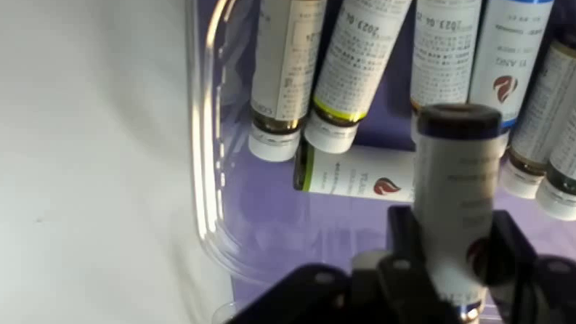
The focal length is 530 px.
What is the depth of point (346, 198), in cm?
27.2
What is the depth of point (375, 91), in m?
0.23
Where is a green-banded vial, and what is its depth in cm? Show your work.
Location: (360, 173)
Opposite edges: (353, 196), (356, 146)
Size in pixels = sqrt((356 - 353)^2 + (196 - 146)^2) = 50 px
Actual size: about 2.3 cm
Depth = focal length * actual size / size in pixels = 530 * 2.3 / 50 = 24.4 cm
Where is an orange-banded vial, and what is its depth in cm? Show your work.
Location: (449, 36)
Opposite edges: (414, 30), (475, 39)
Size in pixels = sqrt((475 - 414)^2 + (39 - 30)^2) = 62 px
Actual size: about 2.4 cm
Depth = focal length * actual size / size in pixels = 530 * 2.4 / 62 = 20.5 cm
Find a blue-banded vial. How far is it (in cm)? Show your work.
Location: (512, 46)
Opposite edges: (477, 45), (535, 61)
Size in pixels = sqrt((535 - 477)^2 + (61 - 45)^2) = 60 px
Actual size: about 2.4 cm
Depth = focal length * actual size / size in pixels = 530 * 2.4 / 60 = 21.2 cm
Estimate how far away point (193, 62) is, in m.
0.22
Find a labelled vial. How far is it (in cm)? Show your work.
Location: (457, 196)
Opposite edges: (413, 202), (492, 205)
Size in pixels = sqrt((492 - 413)^2 + (205 - 202)^2) = 79 px
Actual size: about 2.3 cm
Depth = focal length * actual size / size in pixels = 530 * 2.3 / 79 = 15.4 cm
